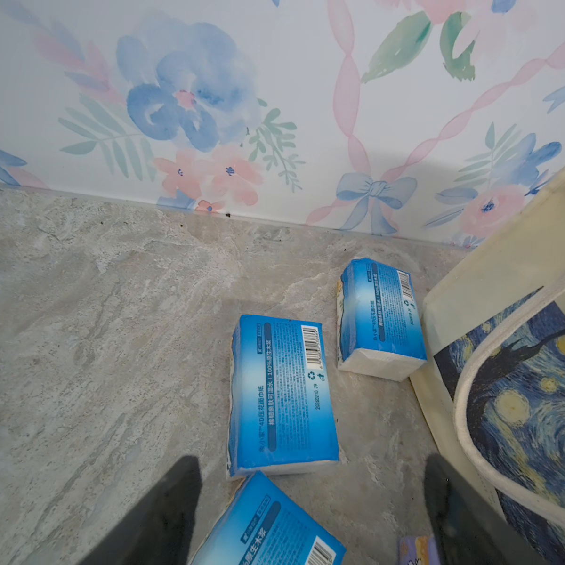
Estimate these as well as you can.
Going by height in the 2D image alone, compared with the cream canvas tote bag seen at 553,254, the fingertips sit lower.
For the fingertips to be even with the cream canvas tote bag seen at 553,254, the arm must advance 0.186 metres.
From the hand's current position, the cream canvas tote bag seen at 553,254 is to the right.
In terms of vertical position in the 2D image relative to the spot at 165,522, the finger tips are further up.
